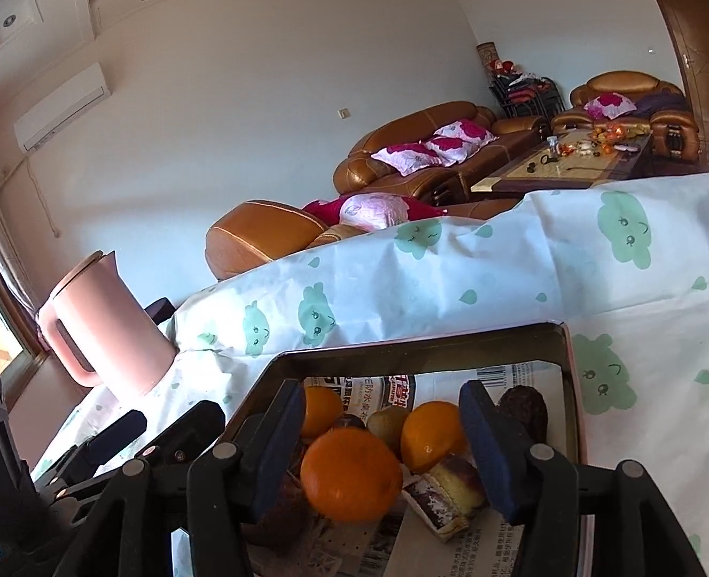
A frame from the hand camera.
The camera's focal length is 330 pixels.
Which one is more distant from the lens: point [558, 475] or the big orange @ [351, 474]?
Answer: The big orange @ [351, 474]
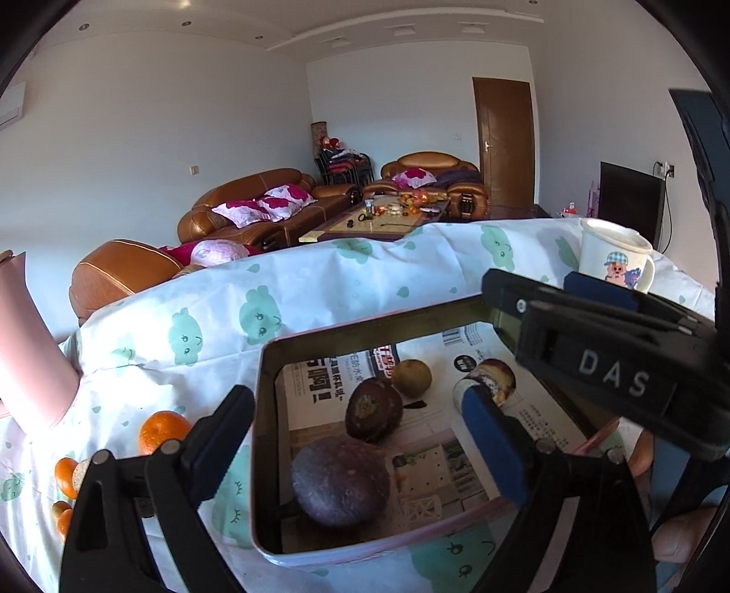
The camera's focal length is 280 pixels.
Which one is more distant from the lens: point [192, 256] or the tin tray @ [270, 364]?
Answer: Point [192, 256]
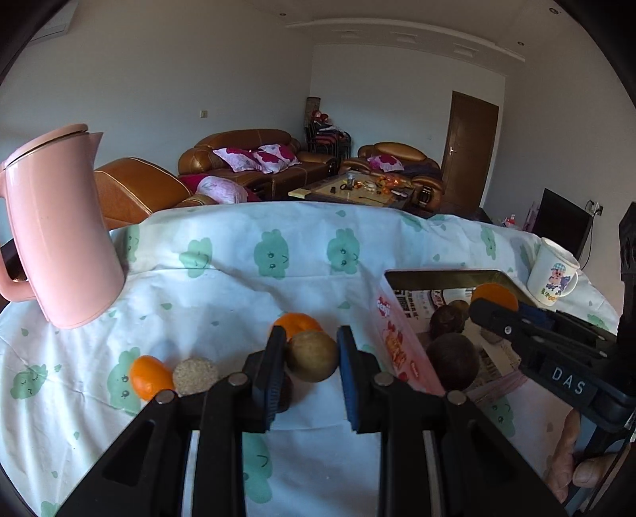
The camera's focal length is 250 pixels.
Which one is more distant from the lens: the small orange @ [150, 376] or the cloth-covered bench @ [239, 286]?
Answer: The cloth-covered bench
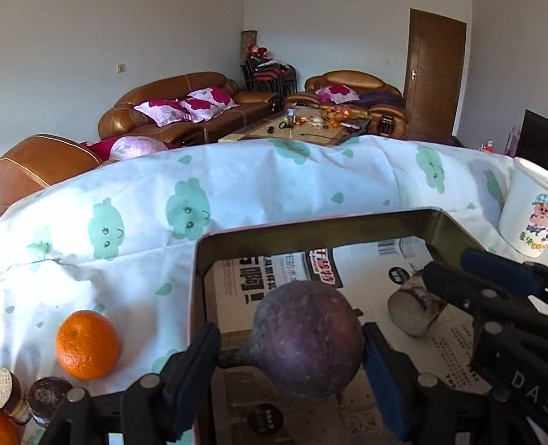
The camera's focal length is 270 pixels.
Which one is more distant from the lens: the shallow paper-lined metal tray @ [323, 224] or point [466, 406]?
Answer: The shallow paper-lined metal tray @ [323, 224]
